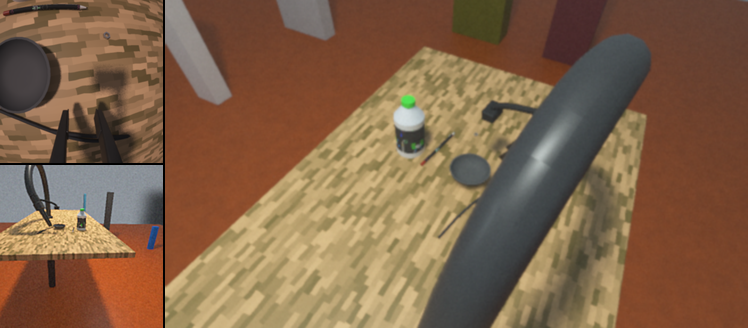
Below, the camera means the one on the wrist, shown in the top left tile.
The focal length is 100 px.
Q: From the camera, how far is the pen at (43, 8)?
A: Somewhere near 12.2 cm.
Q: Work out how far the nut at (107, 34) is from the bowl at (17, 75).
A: approx 14.4 cm
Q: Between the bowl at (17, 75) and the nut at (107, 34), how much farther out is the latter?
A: By about 2.2 cm.
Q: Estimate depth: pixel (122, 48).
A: The depth is 15.2 cm.
